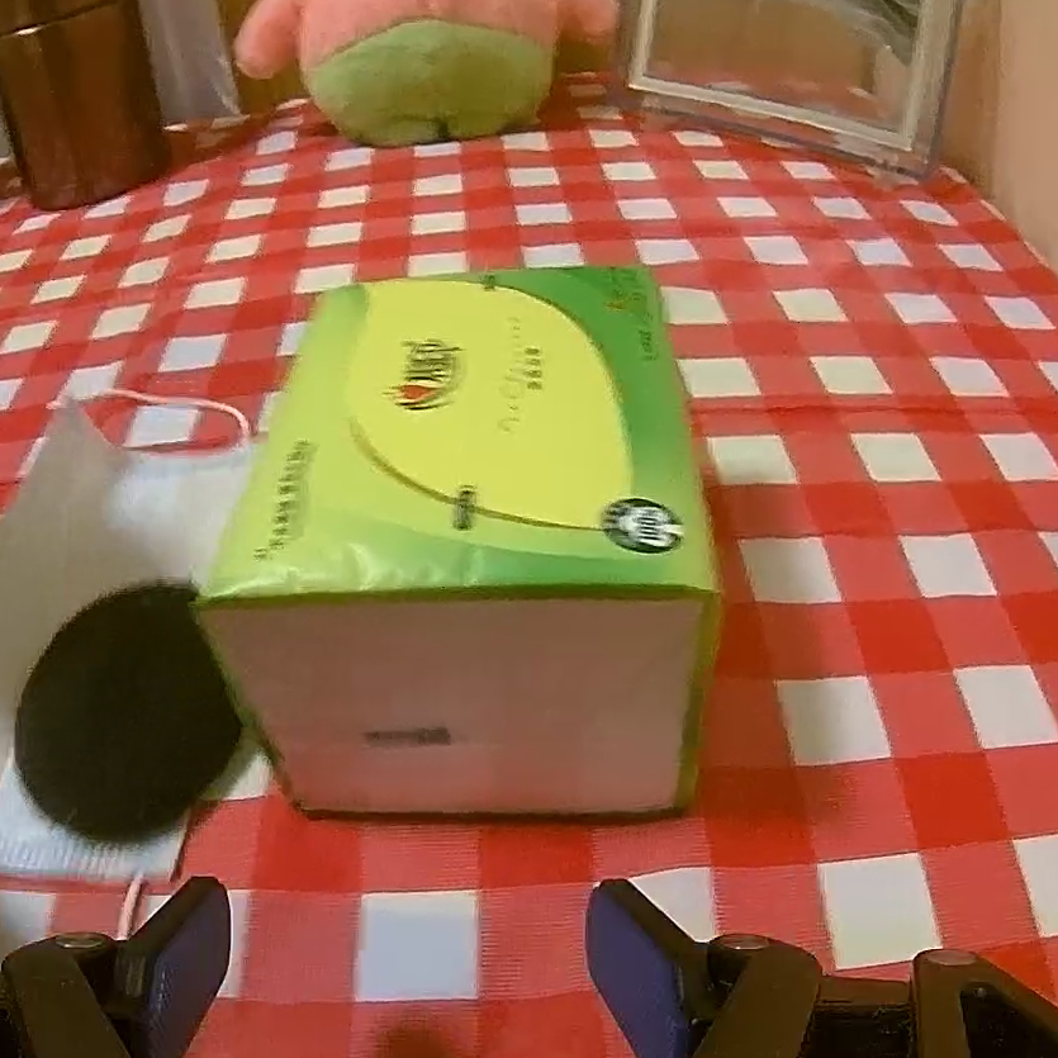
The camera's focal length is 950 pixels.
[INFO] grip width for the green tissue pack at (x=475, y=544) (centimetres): 9.5
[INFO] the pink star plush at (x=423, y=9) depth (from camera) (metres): 0.456
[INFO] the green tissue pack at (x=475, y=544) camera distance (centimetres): 17.0
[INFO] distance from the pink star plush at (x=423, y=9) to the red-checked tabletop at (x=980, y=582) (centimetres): 44.3
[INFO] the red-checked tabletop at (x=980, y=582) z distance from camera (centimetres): 25.5
